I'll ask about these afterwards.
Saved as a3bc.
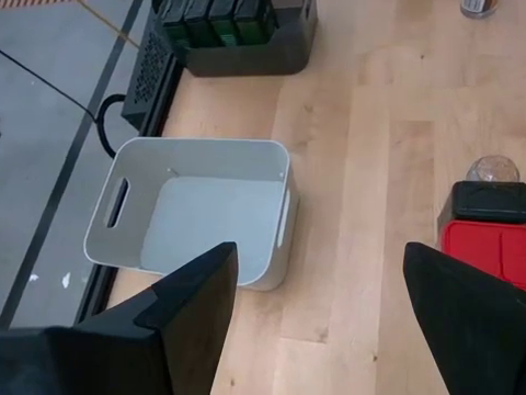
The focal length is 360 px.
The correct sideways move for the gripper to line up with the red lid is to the right.
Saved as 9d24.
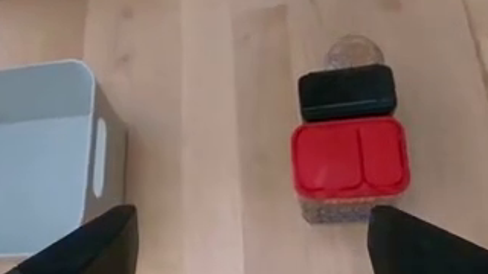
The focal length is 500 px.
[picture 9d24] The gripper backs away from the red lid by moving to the left.
